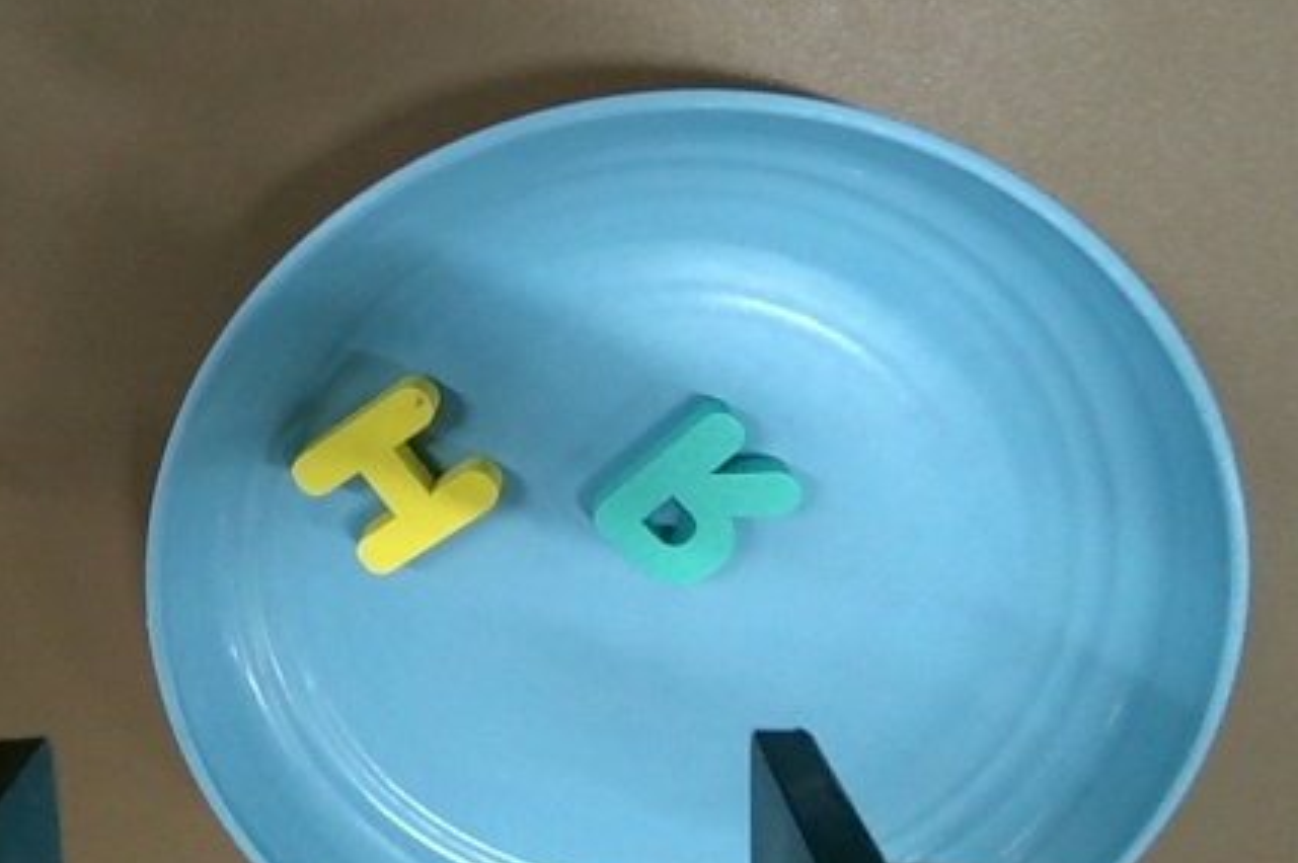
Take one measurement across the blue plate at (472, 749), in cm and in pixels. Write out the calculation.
Real size ≈ 19.3 cm
Edge pixels: (175, 721), (1208, 389)
Size in pixels = sqrt((1208 - 175)^2 + (721 - 389)^2) = 1085 px
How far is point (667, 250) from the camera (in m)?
0.212
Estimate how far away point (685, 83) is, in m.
0.209
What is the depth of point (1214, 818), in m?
0.245
